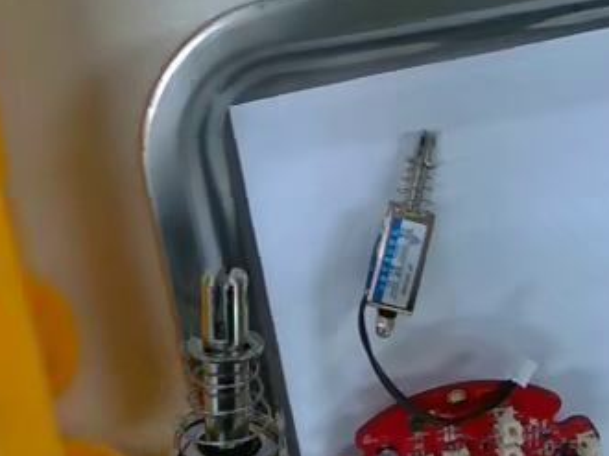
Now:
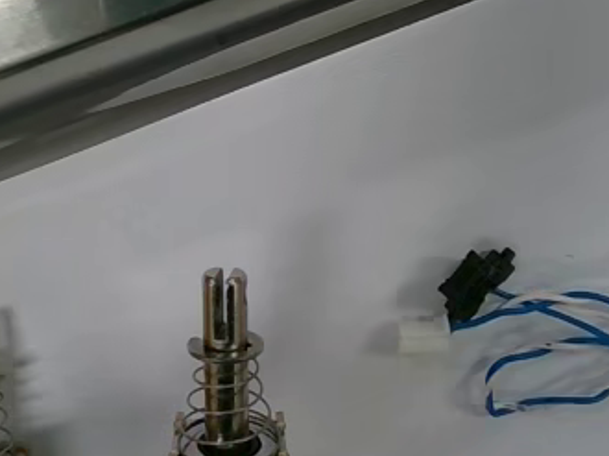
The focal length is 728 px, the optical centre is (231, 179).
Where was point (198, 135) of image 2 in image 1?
[564, 51]
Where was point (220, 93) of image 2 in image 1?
[582, 30]
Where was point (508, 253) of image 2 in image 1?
out of view
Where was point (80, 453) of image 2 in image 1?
[452, 222]
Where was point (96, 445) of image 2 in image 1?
[462, 219]
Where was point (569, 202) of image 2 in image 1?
out of view
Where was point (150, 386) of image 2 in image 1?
[501, 189]
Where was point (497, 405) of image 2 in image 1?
out of view
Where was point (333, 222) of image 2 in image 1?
out of view
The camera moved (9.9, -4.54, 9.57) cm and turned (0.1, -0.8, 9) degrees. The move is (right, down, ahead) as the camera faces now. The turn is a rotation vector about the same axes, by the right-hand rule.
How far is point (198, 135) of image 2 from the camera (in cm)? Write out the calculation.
In image 1: (564, 51)
Lens distortion: small
Corrected for the turn = (564, 51) rotated by (-0.1, 0.8, -9) degrees = (552, 0)
Parallax in x = 552 − 198 = 354 px
Pixels from centre = 552 − 231 = 321 px
Depth = (focal length × move right − pixels from centre × move ahead) ÷ parallax = (728 × 9.9 − 321 × 9.57) ÷ 354 = (7207.2 − 3071.97) ÷ 354 = 4135.23 ÷ 354 = 11.7 cm
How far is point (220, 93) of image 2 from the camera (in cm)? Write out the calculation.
In image 1: (582, 30)
Lens distortion: small
Corrected for the turn = (582, 30) rotated by (-0.1, 0.8, -9) degrees = (567, -24)
Parallax in x = 567 − 220 = 347 px
Pixels from centre = 567 − 231 = 336 px
Depth = (focal length × move right − pixels from centre × move ahead) ÷ parallax = (728 × 9.9 − 336 × 9.57) ÷ 347 = (7207.2 − 3215.52) ÷ 347 = 3991.68 ÷ 347 = 11.5 cm
